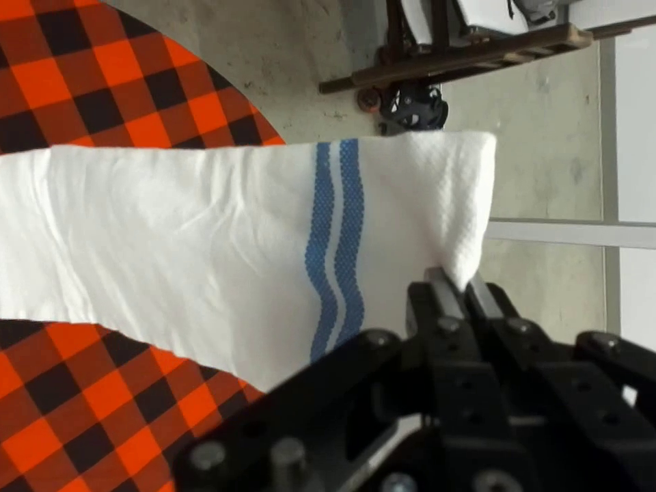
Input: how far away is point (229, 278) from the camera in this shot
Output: 0.23 metres
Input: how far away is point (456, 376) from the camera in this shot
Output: 0.10 metres
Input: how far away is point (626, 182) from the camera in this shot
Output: 2.96 metres
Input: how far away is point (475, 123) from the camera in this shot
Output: 2.23 metres
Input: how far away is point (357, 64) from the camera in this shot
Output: 1.83 metres
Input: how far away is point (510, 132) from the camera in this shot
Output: 2.40 metres
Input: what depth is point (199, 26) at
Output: 1.44 metres
